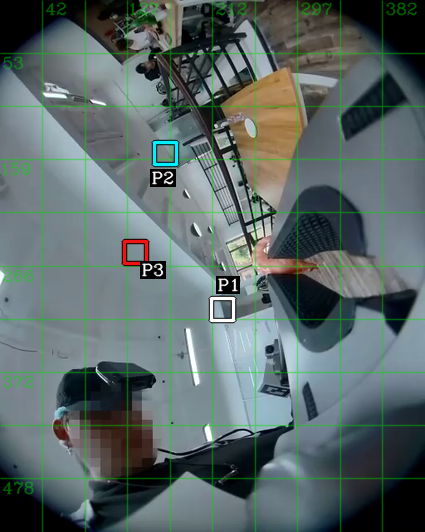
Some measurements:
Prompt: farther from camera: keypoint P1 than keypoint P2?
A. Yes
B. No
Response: B. No

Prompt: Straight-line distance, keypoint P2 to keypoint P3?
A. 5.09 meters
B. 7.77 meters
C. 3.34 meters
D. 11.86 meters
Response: A. 5.09 meters

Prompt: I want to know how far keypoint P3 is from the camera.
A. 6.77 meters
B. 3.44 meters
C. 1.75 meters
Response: C. 1.75 meters

